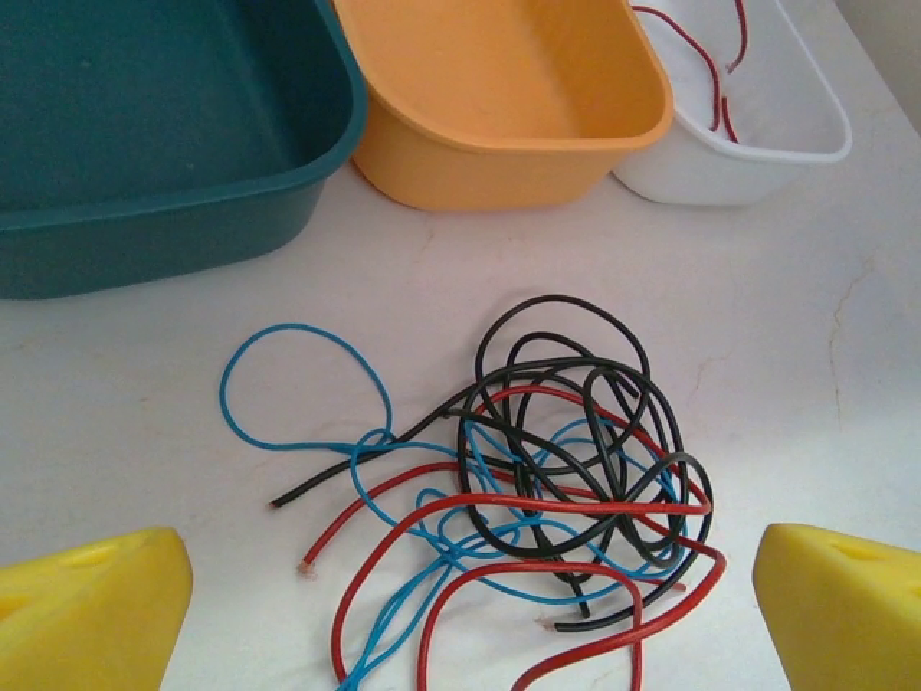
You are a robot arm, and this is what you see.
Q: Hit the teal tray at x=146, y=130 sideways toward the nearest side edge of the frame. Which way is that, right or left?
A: left
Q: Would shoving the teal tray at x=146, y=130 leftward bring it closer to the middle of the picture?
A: no
